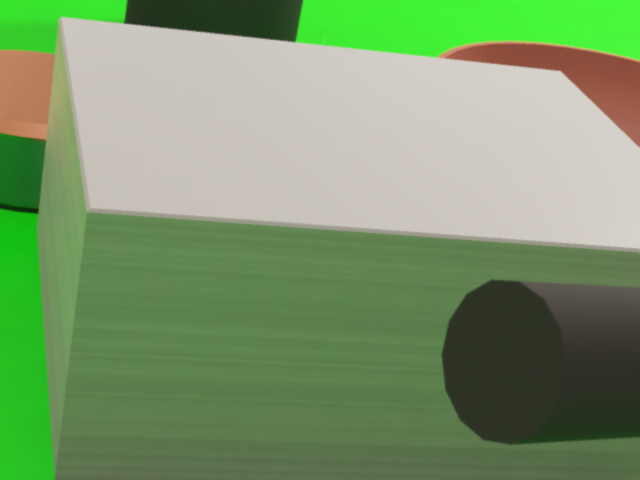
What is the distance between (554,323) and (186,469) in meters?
0.21

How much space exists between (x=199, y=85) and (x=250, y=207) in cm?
8.6

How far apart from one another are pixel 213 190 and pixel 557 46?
1.135ft

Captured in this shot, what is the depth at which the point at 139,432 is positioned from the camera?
0.37 meters

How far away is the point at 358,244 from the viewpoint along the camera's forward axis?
0.35m

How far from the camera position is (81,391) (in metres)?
0.36

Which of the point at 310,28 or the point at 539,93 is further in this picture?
the point at 310,28

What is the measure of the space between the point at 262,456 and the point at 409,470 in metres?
0.04

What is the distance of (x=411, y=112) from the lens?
44.1 cm

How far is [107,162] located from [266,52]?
120 millimetres

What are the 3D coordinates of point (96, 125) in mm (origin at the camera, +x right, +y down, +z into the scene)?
(-61, -31, 384)

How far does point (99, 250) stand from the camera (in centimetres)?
34.1

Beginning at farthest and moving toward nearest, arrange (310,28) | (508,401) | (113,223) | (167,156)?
1. (310,28)
2. (167,156)
3. (113,223)
4. (508,401)

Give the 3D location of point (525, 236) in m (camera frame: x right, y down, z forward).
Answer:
(0.054, -0.001, 0.368)

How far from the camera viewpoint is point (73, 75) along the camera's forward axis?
416 mm

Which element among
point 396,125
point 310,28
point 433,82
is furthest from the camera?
point 310,28

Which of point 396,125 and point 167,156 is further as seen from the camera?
point 396,125

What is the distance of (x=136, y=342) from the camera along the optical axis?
35.5cm

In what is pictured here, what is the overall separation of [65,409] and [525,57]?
0.37 meters

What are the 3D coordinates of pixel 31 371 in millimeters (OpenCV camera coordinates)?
(-85, 39, 415)

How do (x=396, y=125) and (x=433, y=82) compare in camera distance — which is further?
(x=433, y=82)

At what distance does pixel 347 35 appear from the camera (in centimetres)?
78.3

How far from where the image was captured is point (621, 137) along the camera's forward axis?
45.6 centimetres
